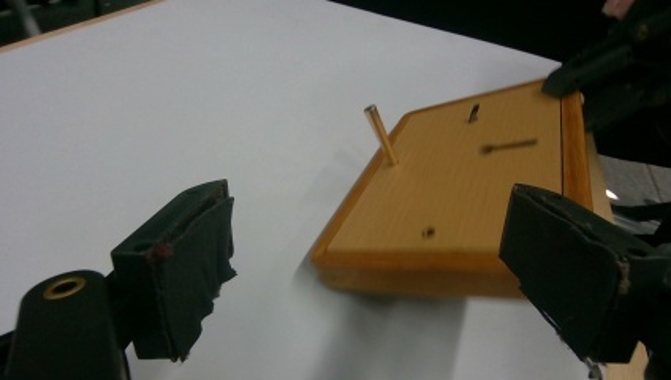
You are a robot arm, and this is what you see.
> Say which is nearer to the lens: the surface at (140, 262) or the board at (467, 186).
The surface at (140, 262).
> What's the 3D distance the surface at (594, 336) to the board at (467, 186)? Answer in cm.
11.7 centimeters
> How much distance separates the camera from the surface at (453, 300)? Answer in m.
I'd say 0.184 meters.
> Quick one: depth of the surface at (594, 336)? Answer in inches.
The surface at (594, 336) sits about 2.6 inches away.
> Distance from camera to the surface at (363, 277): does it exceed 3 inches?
yes
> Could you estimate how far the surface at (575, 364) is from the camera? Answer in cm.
Estimated at 16.6 centimeters.
